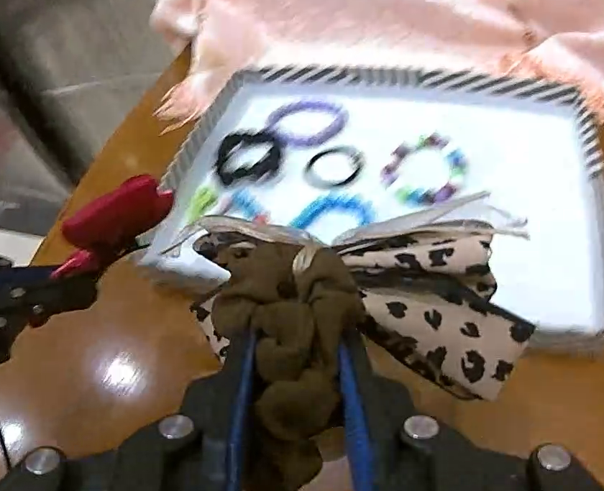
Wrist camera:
When the surface at (298, 382) and the surface at (504, 418) are compared by camera distance, the farther is the surface at (504, 418).
The z-distance from the camera to the surface at (557, 415) is 0.21 metres.
Along the camera's viewing axis, the surface at (97, 27) is 0.89 metres out.
From where the picture was taken, the surface at (528, 376) is about 0.23 metres away.
